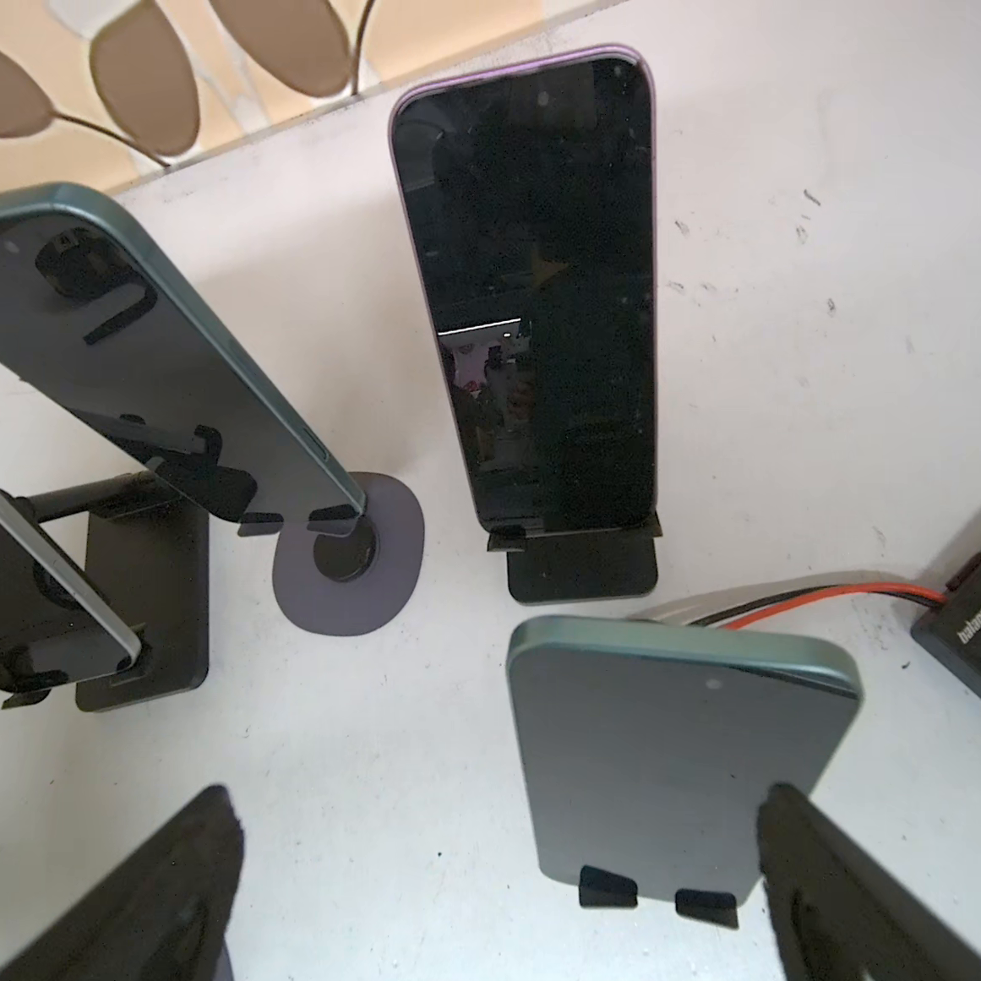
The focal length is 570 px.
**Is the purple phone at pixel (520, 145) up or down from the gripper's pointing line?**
It's up in the gripper's frame.

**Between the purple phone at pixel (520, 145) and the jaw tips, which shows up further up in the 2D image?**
The purple phone at pixel (520, 145) is further up in the 2D image.

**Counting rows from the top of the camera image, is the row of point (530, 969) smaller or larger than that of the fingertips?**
The row number is larger for point (530, 969).

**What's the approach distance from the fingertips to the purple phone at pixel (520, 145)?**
The purple phone at pixel (520, 145): 112 millimeters.

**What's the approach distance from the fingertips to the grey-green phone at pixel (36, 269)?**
The grey-green phone at pixel (36, 269): 82 millimeters.

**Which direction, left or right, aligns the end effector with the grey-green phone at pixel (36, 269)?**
It's left for the grey-green phone at pixel (36, 269).

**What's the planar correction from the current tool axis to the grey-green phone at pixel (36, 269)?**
Go 108 millimeters left and 71 millimeters up.

